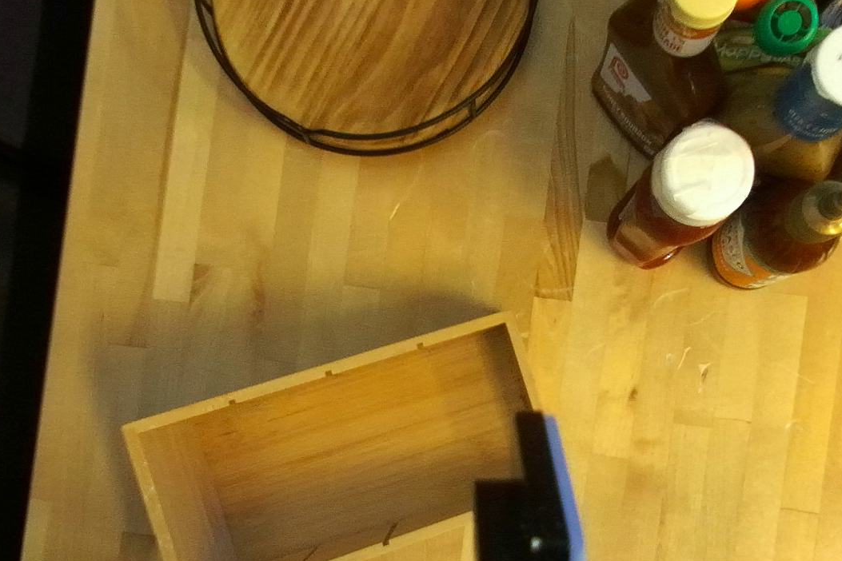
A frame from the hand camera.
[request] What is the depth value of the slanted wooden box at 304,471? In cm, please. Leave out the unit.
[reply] 61.4
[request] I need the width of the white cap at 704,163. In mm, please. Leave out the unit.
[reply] 58
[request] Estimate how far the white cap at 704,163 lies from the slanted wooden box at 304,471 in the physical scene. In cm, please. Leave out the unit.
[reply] 34.4
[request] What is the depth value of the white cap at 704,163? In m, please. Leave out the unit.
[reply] 0.465
